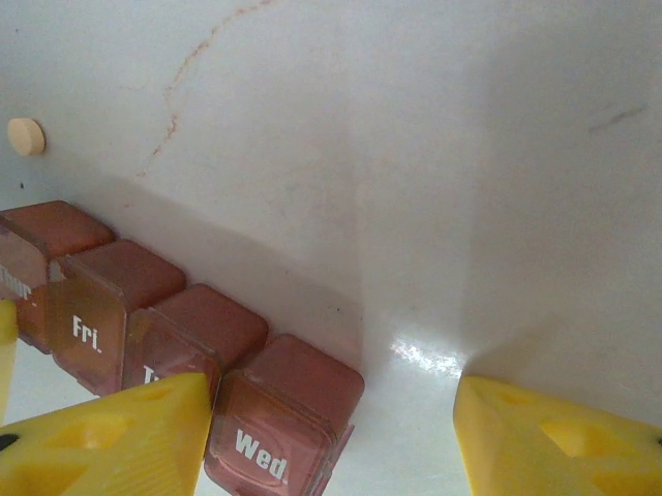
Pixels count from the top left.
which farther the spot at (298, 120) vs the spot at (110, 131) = The spot at (110, 131)
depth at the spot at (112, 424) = 7.1 cm
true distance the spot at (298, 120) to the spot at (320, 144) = 0.7 cm
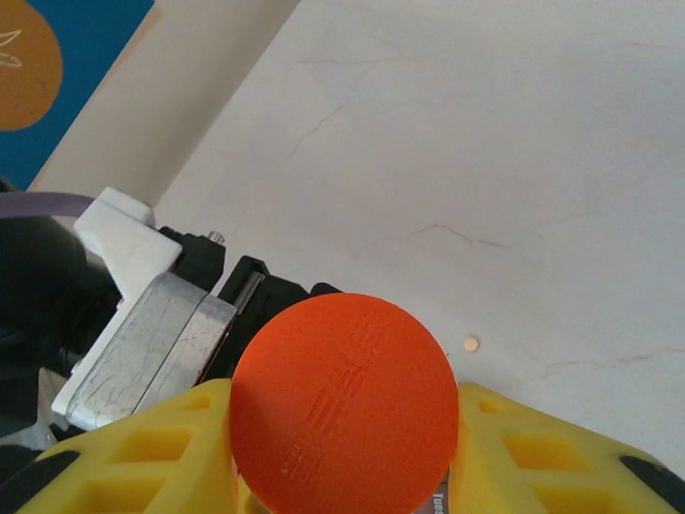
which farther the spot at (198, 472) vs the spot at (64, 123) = The spot at (64, 123)
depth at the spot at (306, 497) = 7.9 cm
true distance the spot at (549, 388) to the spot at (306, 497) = 28.4 cm
